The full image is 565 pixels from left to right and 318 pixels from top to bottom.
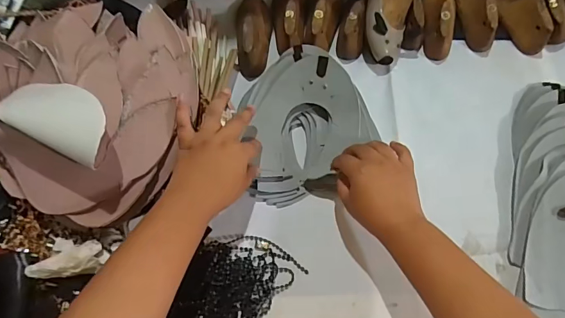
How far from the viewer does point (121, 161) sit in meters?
0.420

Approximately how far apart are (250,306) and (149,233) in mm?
166

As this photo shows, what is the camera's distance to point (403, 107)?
0.541 meters

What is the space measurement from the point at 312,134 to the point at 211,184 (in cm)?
19.1

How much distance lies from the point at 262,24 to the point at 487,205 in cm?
39.4

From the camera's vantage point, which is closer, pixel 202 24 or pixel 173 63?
pixel 173 63

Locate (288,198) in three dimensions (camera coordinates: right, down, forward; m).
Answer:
(0.008, 0.049, 0.494)

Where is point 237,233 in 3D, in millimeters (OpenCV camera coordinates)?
(-54, 89, 478)

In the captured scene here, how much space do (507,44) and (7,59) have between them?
64.8cm

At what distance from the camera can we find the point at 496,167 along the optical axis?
1.655ft

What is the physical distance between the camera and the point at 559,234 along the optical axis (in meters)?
0.441

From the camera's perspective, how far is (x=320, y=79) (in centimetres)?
49.7

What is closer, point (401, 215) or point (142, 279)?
point (142, 279)

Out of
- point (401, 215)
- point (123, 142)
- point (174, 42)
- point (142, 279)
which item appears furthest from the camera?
point (174, 42)

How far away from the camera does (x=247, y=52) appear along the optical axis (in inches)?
20.91

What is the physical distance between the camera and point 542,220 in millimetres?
449

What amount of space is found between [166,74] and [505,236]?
436mm

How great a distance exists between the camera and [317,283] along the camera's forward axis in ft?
1.477

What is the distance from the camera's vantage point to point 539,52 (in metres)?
0.566

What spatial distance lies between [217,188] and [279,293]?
0.153 metres

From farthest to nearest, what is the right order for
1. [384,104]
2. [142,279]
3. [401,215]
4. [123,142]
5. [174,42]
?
[384,104], [174,42], [123,142], [401,215], [142,279]

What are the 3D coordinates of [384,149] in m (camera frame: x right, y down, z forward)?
(0.111, -0.010, 0.422)

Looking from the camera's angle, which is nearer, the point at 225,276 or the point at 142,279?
the point at 142,279
